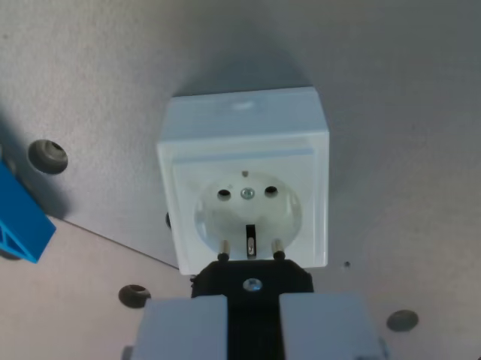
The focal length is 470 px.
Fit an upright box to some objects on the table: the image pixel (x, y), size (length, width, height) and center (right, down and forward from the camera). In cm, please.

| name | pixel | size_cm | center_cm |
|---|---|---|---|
| white power socket | [230, 162] | [5.8, 5.7, 4.8] | [0.3, -0.2, 18.9] |

